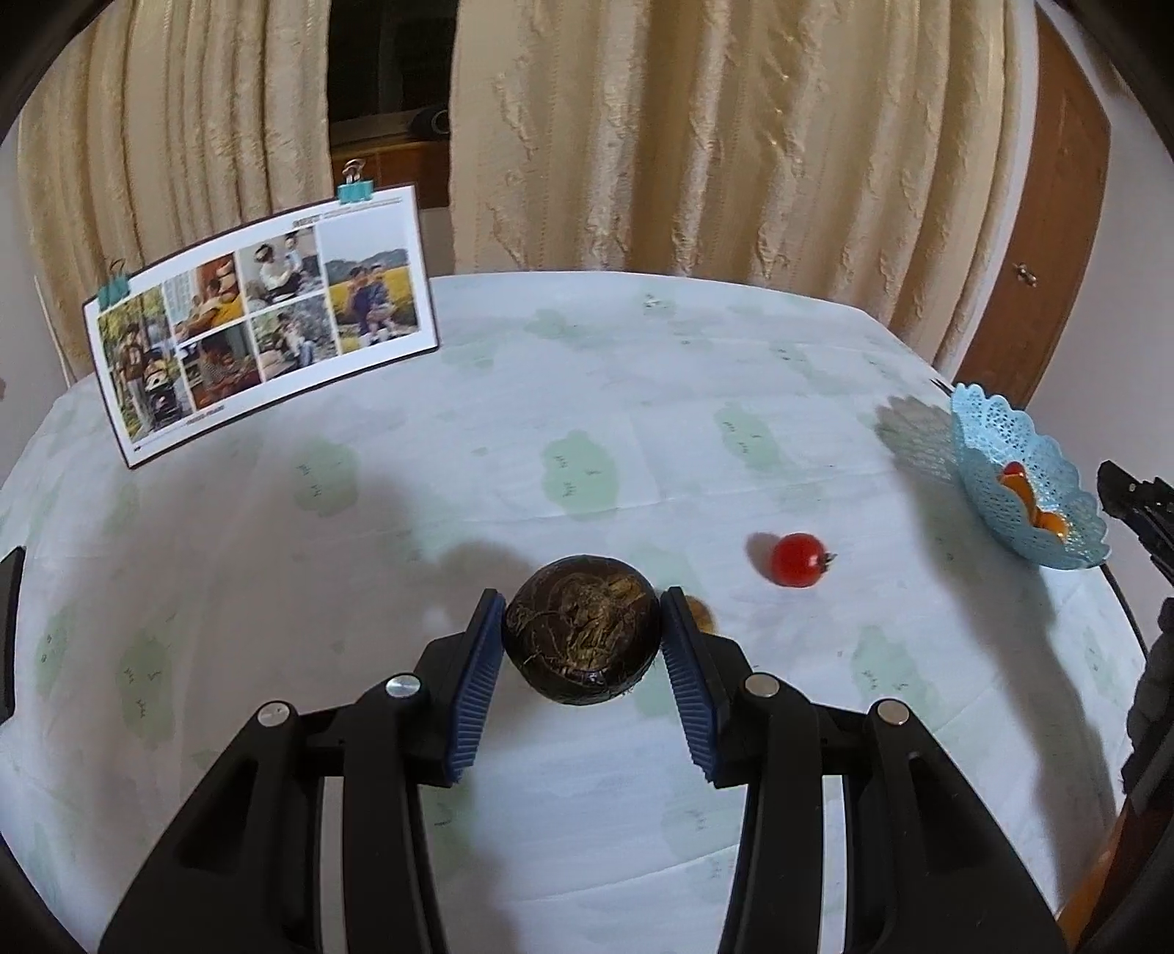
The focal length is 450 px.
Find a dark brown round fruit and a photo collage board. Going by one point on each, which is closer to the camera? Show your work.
Dark brown round fruit: pixel (580, 627), depth ≈ 10.1 cm
Photo collage board: pixel (291, 303), depth ≈ 26.5 cm
Comparison: 10.1 < 26.5
Closer: dark brown round fruit
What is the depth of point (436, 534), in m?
0.22
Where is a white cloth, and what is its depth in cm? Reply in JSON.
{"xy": [646, 422], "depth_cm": 29.6}
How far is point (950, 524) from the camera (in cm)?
25.2
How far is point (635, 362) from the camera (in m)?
0.35
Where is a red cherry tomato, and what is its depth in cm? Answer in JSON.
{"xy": [800, 558], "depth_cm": 20.1}
